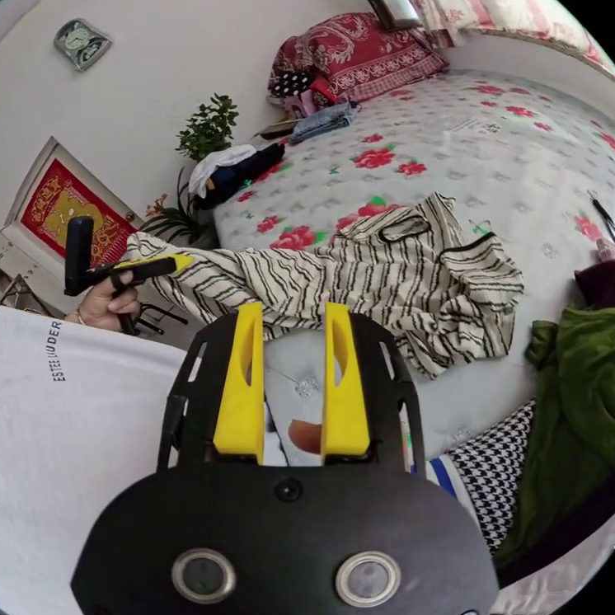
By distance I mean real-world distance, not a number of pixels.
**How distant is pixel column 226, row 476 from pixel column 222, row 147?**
1799 mm

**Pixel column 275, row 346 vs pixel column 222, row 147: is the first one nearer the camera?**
Yes

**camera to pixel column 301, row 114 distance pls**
1441 mm

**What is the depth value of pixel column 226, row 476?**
44 mm

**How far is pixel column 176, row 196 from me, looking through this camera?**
1730 mm

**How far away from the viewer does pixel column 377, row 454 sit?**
57 mm

